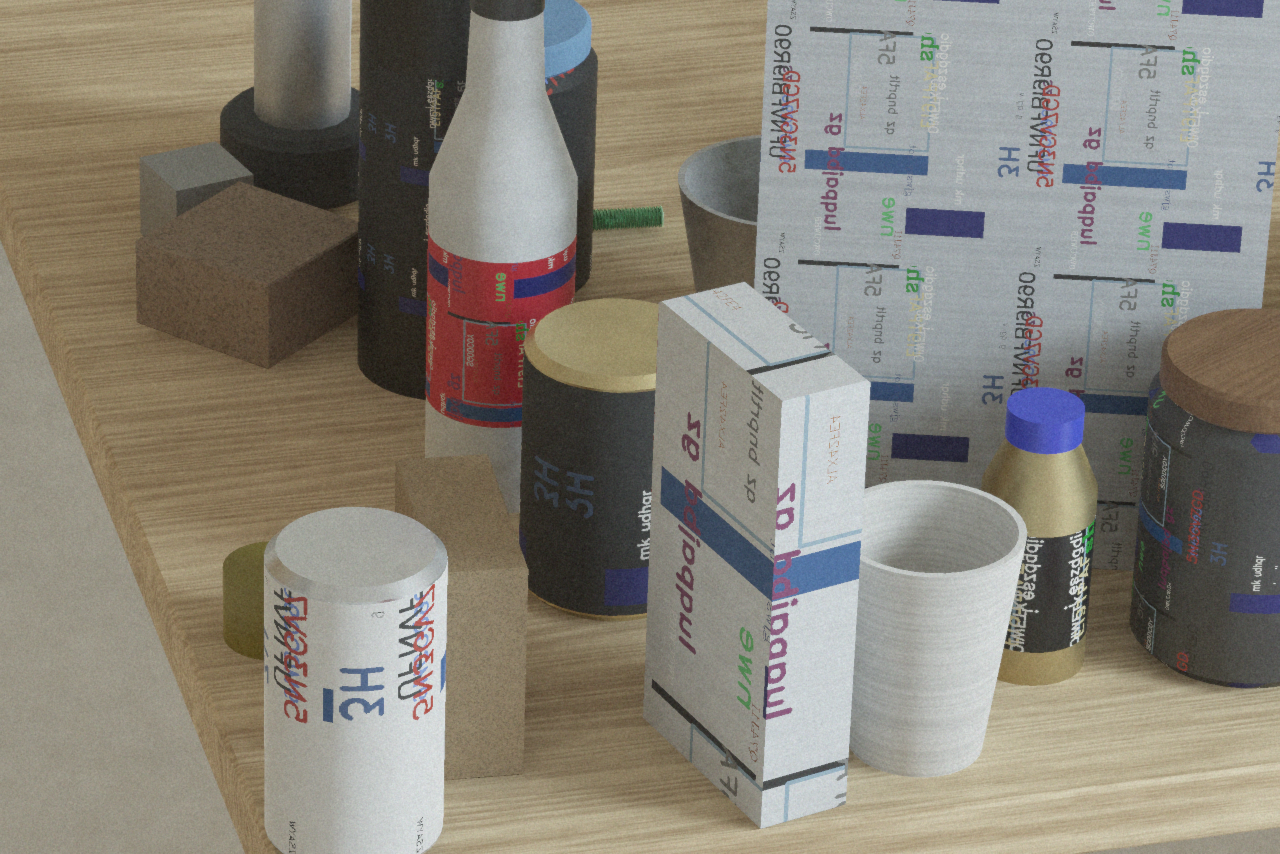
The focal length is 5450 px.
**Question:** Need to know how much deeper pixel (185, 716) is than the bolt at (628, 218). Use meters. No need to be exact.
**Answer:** That's about 0.9 m.

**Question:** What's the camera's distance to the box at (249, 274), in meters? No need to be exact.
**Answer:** I'd say 2.3 m.

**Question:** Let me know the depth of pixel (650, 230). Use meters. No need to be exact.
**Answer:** Pixel (650, 230) sits about 2.5 m away.

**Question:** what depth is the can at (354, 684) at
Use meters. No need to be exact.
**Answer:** About 2.0 m from the camera.

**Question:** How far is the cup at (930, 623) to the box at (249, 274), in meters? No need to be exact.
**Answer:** Roughly 0.4 m in a straight line.

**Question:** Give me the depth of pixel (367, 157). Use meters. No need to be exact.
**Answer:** Looks like 2.3 m.

